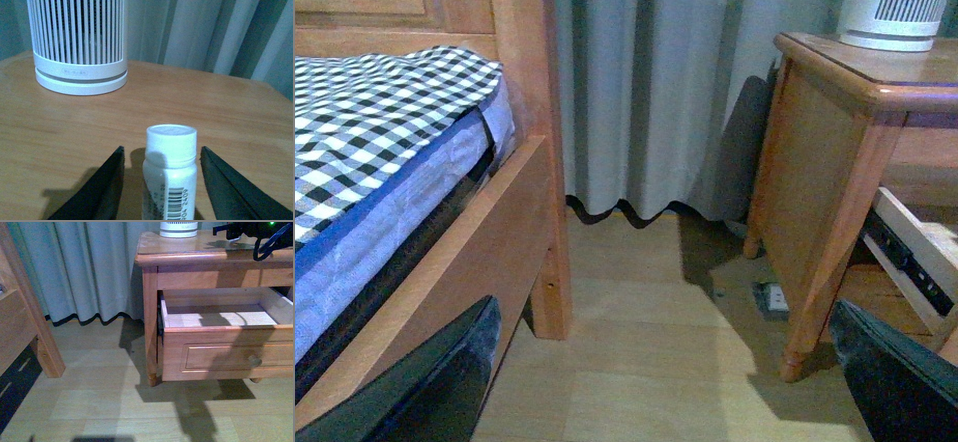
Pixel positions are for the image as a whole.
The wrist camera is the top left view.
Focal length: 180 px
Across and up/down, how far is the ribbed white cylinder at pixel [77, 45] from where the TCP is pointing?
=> 3.4 in left and 1.3 in up should do it.
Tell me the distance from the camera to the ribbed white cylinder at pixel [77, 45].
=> It's 8.0 in away.
